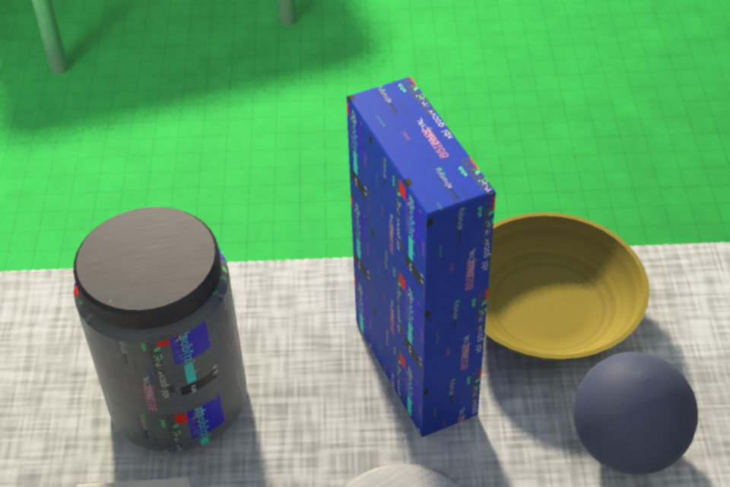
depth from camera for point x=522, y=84 1901 mm.
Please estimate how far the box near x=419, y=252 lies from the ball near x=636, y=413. 149 mm.
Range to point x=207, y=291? 620 mm.
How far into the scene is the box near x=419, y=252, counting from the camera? 590 mm.
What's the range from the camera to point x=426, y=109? 611 mm.
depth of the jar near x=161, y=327 615 mm.
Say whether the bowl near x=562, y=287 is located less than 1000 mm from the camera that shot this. Yes.
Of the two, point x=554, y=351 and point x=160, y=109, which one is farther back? Point x=160, y=109.
